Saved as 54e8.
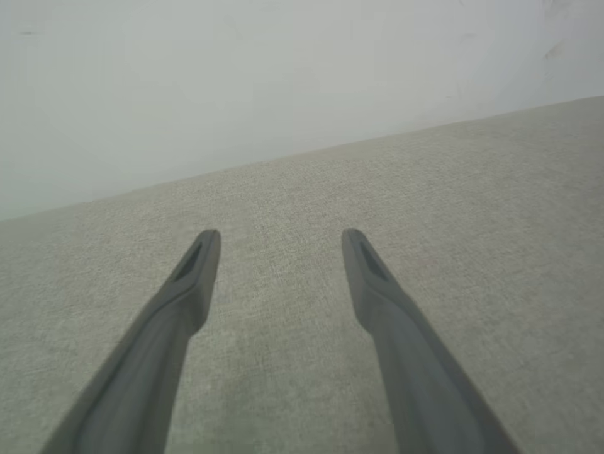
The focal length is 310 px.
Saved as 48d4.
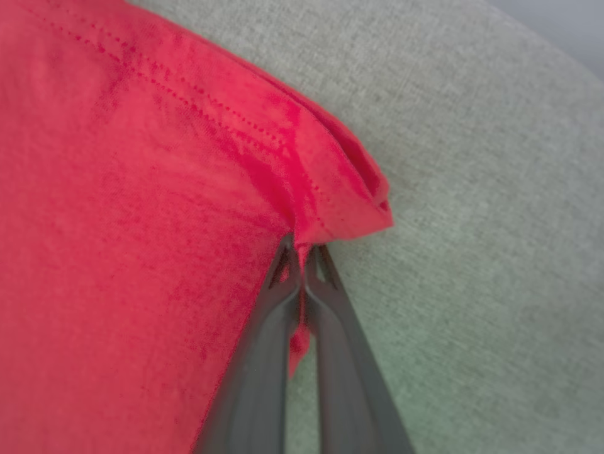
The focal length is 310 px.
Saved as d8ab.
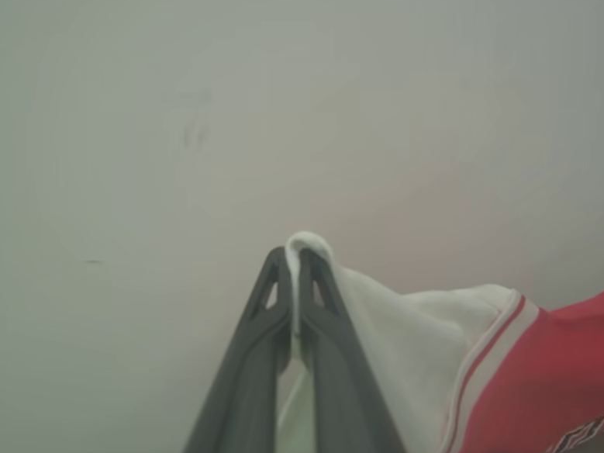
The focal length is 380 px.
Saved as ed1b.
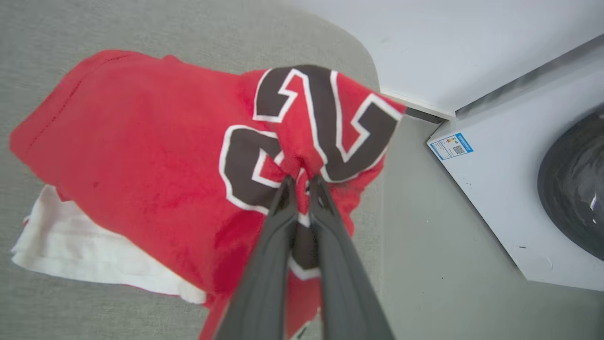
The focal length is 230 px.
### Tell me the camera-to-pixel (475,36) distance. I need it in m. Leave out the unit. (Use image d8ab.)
0.345

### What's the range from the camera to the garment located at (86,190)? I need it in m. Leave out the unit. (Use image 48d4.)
0.094

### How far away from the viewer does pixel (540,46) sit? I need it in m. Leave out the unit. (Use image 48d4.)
0.099

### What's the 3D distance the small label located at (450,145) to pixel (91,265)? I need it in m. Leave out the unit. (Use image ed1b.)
0.928

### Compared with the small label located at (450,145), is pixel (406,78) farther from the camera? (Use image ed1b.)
no

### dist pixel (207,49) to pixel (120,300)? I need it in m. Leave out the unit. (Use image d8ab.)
0.241

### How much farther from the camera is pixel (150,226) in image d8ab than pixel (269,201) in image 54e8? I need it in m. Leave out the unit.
0.093

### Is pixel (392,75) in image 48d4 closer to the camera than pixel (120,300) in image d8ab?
yes

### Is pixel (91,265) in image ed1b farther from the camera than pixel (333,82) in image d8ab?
no

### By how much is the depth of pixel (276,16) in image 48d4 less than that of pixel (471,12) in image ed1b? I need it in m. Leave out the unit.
0.374

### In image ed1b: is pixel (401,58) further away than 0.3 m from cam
yes

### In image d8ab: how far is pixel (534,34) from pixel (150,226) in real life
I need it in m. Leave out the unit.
0.407

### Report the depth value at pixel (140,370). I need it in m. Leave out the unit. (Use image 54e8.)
0.063

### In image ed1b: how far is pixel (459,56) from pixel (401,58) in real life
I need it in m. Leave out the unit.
0.146

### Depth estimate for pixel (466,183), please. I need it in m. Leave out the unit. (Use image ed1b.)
0.828

